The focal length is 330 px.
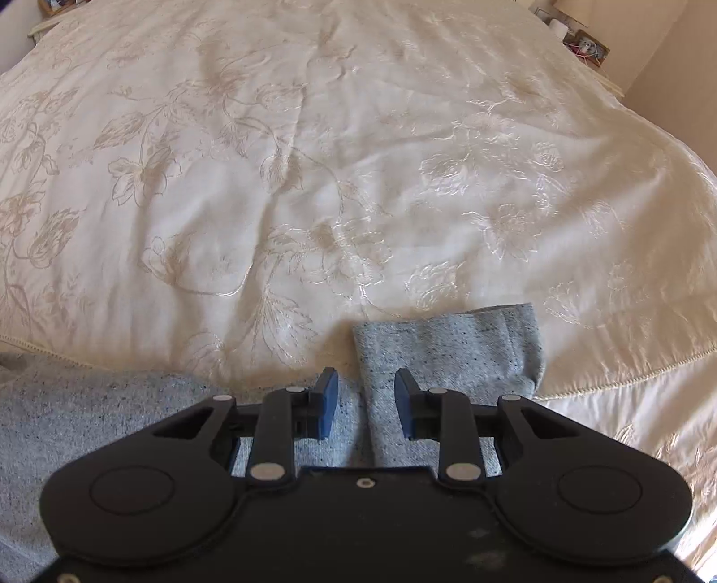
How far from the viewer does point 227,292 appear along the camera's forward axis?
0.19 m

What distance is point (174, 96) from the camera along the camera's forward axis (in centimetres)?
25.9

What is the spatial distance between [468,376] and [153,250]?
0.23 m

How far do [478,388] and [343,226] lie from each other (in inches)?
5.66

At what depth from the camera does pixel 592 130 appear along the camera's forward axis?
0.38 m

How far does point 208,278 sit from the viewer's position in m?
0.19

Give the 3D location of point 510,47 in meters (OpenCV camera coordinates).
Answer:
(0.312, -0.543, 0.529)

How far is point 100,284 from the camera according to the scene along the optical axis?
0.569 feet

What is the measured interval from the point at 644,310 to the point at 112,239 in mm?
497

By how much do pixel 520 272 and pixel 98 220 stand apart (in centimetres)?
33.5

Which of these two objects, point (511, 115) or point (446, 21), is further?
point (446, 21)

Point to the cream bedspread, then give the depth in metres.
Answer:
(314, 157), 0.257 metres

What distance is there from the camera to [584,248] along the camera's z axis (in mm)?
271

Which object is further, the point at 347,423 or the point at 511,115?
the point at 511,115

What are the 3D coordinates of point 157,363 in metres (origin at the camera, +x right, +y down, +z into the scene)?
(-0.122, 0.038, 0.164)

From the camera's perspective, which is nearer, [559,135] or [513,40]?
[559,135]

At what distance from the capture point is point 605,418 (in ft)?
0.71

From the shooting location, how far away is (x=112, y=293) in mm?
173
